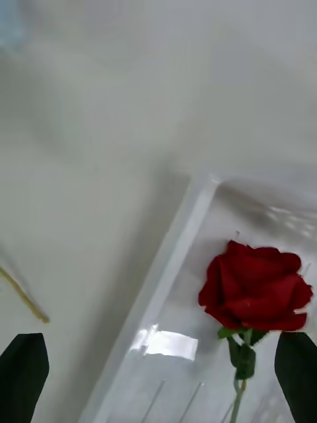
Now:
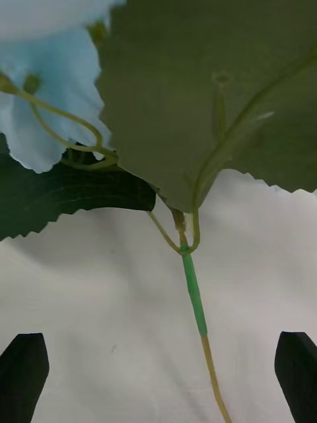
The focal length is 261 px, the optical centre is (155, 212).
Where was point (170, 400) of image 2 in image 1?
out of view
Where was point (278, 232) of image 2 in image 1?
[27, 103]
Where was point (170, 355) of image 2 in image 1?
out of view
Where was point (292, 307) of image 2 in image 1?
[51, 167]
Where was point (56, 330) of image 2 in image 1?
out of view
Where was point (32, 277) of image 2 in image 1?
out of view
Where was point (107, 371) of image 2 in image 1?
out of view
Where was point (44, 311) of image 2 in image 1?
out of view
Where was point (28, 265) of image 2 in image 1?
out of view
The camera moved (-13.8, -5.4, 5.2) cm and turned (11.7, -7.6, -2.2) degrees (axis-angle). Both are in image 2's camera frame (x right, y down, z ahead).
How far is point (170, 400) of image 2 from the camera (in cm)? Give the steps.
Same point in image 1: out of view, so can't triangulate
Depth by eye ≈ 15.4 cm
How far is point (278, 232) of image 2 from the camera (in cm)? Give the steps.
Same point in image 1: (27, 103)
Lens distortion: small
With the camera's turn undone = (27, 103) rotated by (-11.7, 7.6, 2.2) degrees = (77, 162)
Parallax in x = 77 − 278 = -201 px
Pixels from centre = 77 − 155 = -78 px
Depth = (focal length × move right − pixels from centre × move ahead) ÷ parallax = (261 × (-13.8) − (-78) × 5.2) ÷ (-201) = (-3601.8 − (-405.6)) ÷ (-201) = -3196.2 ÷ (-201) = 15.9 cm
